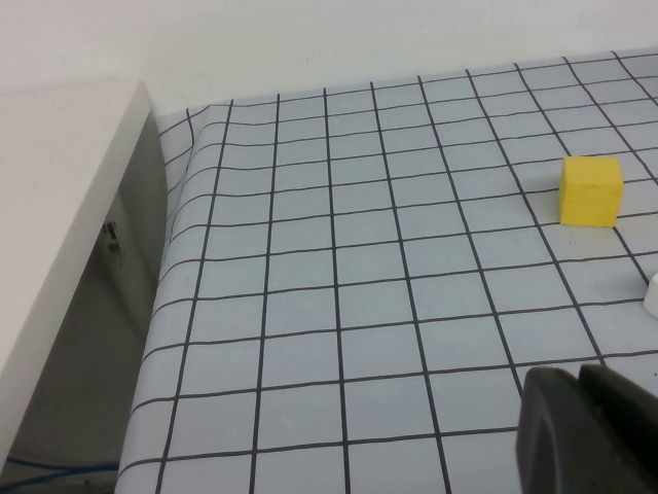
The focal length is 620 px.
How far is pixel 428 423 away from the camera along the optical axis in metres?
0.368

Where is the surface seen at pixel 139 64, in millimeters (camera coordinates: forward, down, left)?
(705, -213, 215)

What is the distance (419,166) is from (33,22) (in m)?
0.443

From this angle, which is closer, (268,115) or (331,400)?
(331,400)

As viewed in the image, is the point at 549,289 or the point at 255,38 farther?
the point at 255,38

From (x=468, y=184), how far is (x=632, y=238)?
5.51 inches

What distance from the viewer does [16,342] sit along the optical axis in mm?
401

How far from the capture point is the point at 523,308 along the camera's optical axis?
0.430 meters

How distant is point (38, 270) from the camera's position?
455mm

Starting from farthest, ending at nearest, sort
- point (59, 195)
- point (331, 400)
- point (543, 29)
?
point (543, 29) → point (59, 195) → point (331, 400)

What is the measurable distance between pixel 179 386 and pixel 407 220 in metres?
0.228

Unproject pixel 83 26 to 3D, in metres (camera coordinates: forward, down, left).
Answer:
(0.677, -0.245, 0.266)

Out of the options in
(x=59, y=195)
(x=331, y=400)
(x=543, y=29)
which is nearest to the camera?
(x=331, y=400)

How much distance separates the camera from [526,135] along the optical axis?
605 millimetres

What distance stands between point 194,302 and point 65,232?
0.120m

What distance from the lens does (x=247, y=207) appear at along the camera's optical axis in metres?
0.559

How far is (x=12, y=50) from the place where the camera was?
2.274 feet

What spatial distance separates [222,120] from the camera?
0.696 metres

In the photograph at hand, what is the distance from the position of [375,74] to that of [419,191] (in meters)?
0.228

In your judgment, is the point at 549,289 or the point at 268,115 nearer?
the point at 549,289

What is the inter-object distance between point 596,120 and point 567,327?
28.6 cm

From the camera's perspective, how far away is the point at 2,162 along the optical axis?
59.1 centimetres

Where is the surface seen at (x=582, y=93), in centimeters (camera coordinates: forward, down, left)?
(65.6, -16.8, -26.0)
